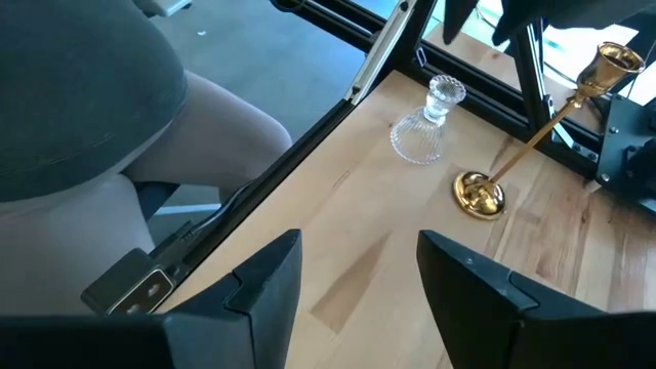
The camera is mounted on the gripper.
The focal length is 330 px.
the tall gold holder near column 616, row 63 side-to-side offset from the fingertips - 18.9cm to the right
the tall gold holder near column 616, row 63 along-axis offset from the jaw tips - 15.3cm
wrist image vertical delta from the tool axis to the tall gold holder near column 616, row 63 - 5.5cm up
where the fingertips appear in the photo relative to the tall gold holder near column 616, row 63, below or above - below
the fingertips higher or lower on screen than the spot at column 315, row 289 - higher
